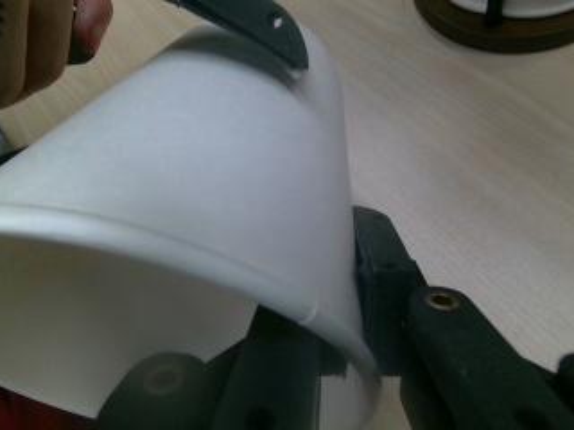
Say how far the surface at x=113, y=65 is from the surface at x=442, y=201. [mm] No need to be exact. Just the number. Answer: 231
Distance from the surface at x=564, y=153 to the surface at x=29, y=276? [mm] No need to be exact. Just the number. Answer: 197
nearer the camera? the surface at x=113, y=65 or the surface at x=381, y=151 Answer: surface at x=381, y=151
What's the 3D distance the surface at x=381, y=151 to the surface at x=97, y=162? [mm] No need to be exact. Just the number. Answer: 143
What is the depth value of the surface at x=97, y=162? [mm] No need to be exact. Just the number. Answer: 65
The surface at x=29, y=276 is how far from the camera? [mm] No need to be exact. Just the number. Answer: 109
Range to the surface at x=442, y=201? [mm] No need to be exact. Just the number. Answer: 166
